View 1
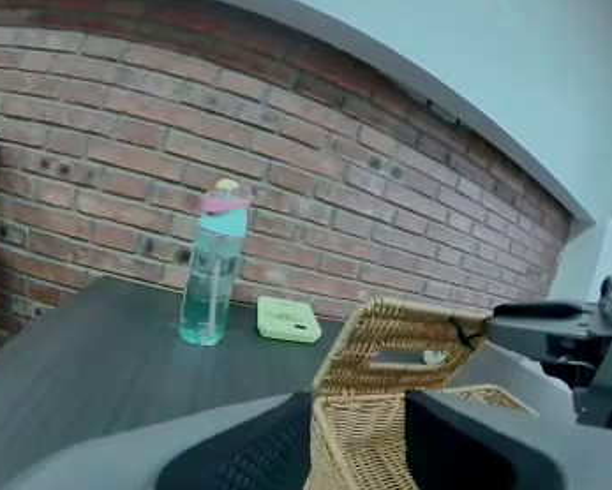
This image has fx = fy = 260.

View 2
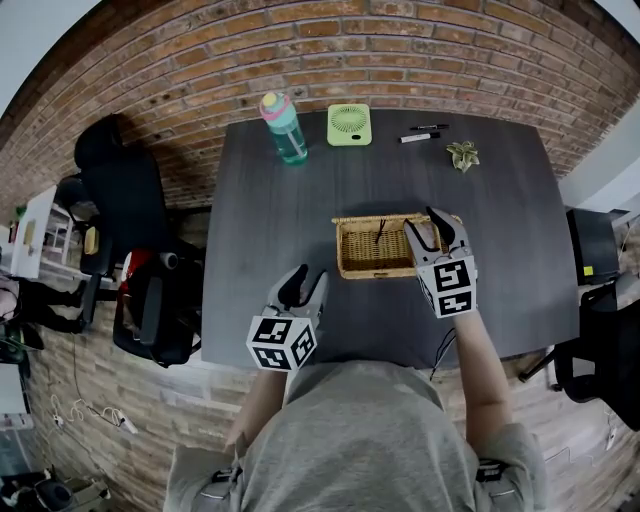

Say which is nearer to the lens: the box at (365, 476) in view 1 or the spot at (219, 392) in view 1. That would be the box at (365, 476) in view 1.
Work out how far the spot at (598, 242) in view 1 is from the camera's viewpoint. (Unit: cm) I'd estimate 77.9 centimetres.
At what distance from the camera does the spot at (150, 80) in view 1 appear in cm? I'd say 54.7 centimetres.
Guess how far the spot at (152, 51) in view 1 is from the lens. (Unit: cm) About 53.4 centimetres.
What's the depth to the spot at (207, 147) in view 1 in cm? It's 60.0 centimetres away.
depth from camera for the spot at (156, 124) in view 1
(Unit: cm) It's 56.8 centimetres away.
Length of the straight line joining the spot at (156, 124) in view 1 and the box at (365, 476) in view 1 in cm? I'd say 74.8 centimetres.
